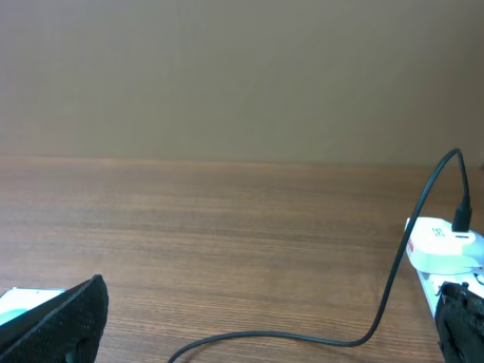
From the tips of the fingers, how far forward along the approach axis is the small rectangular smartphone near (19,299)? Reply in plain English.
The approach depth from the fingertips to the small rectangular smartphone near (19,299) is about 18.2 centimeters.
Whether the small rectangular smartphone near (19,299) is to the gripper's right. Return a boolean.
False
